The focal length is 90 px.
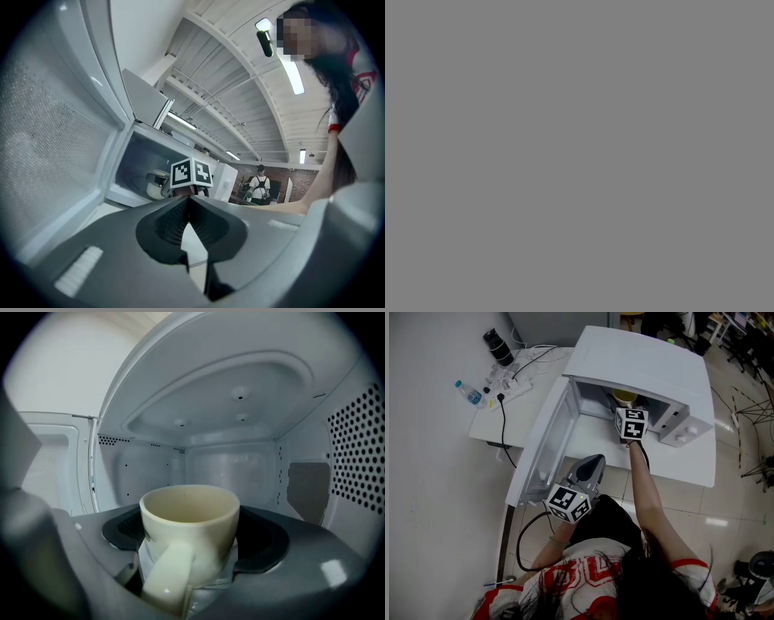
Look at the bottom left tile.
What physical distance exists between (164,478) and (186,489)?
186mm

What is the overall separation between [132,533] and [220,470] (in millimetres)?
259

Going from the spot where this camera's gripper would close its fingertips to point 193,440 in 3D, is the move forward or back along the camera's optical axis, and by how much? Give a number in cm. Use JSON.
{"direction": "forward", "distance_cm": 14.9}

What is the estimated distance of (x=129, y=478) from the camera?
0.170m

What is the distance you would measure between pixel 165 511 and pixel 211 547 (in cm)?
6.2

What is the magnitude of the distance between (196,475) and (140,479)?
18.2 centimetres

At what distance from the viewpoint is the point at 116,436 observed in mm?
140

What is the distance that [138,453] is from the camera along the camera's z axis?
0.191 metres

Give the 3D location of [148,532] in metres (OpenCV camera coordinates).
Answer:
(-0.033, 0.052, 0.056)

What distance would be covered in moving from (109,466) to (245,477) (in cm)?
32.1

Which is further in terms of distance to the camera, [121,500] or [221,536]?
[121,500]

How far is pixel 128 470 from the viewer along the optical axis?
0.550 feet

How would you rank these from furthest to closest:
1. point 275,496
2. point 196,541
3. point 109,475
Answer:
1. point 275,496
2. point 109,475
3. point 196,541

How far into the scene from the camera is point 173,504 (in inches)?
3.80

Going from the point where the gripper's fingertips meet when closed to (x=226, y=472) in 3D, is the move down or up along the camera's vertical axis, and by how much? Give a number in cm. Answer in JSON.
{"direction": "up", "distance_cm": 2.9}

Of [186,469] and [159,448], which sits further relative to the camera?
[186,469]

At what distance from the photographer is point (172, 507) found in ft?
0.314

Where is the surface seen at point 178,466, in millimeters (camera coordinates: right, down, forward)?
(-49, 7, 315)

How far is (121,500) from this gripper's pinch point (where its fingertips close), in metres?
0.149

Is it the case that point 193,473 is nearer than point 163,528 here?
No

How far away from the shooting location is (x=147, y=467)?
0.213m

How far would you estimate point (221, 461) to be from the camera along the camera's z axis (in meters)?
0.274

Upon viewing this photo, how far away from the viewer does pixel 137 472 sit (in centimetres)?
19.0

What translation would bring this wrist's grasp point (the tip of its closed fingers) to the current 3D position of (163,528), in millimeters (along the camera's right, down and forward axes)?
(-10, -15, -60)

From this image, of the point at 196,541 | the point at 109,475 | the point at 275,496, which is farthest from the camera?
the point at 275,496

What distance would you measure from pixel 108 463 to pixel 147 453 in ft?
0.306

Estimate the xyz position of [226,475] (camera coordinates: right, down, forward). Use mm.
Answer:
(101, 35, 262)
